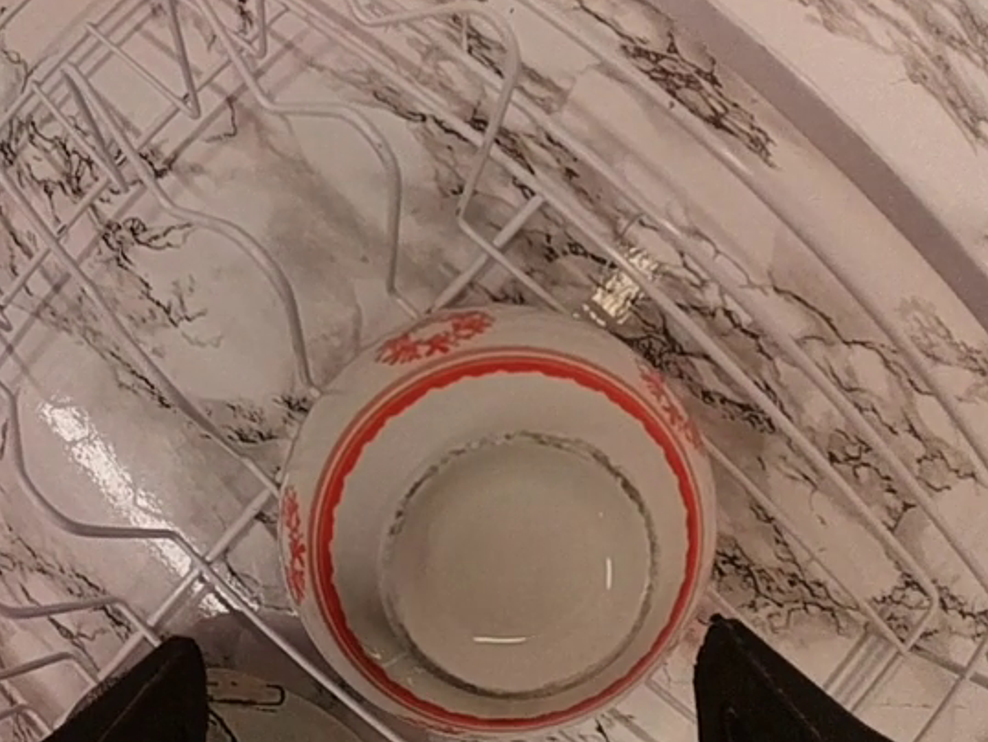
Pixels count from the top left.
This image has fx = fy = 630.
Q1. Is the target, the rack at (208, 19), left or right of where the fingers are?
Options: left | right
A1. left

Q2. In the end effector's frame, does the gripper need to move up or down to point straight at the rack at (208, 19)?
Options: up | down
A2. up

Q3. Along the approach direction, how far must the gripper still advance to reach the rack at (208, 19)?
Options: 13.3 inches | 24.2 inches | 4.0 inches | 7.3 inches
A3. 7.3 inches

